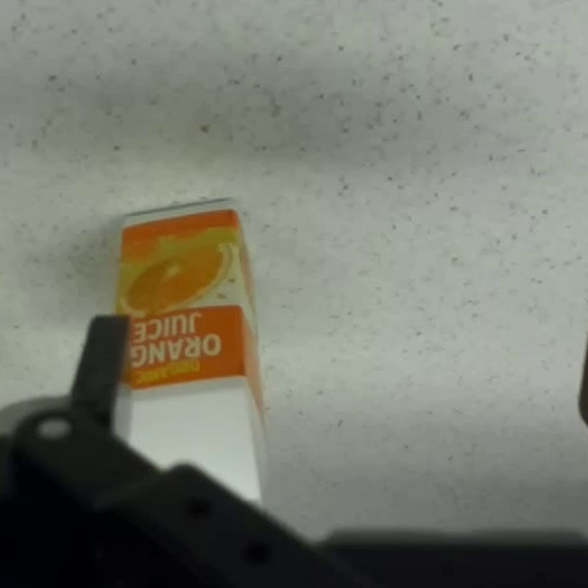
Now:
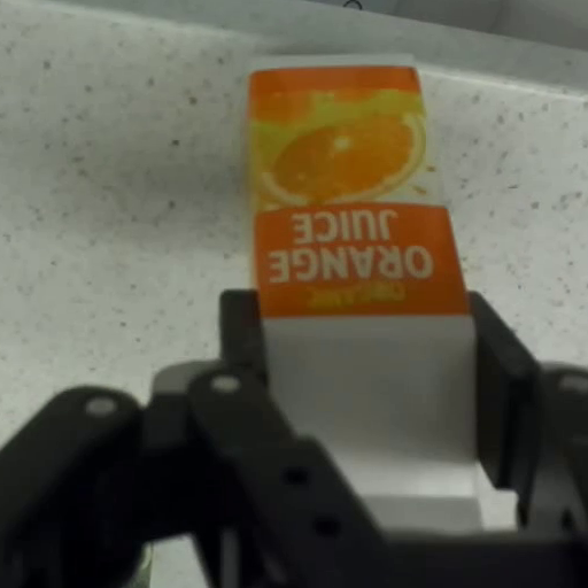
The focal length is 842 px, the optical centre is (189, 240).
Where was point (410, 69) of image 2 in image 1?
moved
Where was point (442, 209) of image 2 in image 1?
moved
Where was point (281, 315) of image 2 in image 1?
moved
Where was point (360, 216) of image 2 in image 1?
moved
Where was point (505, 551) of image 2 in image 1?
on the gripper
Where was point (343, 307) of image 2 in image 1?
moved
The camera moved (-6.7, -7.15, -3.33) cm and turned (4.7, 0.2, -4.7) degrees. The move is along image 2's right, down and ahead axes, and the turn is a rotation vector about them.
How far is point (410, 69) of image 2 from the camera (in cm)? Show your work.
Same point in image 1: it moved, so can't triangulate
Estimated depth ≈ 18.7 cm
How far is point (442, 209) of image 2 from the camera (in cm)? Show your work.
Same point in image 1: it moved, so can't triangulate
Estimated depth ≈ 16.9 cm
